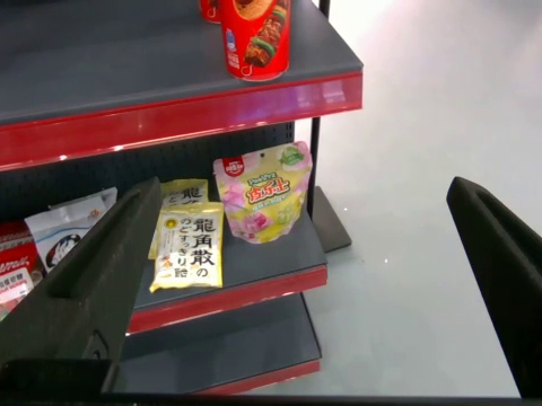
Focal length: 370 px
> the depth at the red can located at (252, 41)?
The red can located at (252, 41) lies at roughly 14.0 in from the camera.
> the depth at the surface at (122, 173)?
The surface at (122, 173) lies at roughly 32.9 in from the camera.
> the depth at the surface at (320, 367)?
The surface at (320, 367) lies at roughly 46.3 in from the camera.
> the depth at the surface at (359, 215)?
The surface at (359, 215) lies at roughly 60.5 in from the camera.
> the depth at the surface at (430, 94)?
The surface at (430, 94) lies at roughly 79.2 in from the camera.
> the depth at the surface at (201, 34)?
The surface at (201, 34) lies at roughly 18.4 in from the camera.
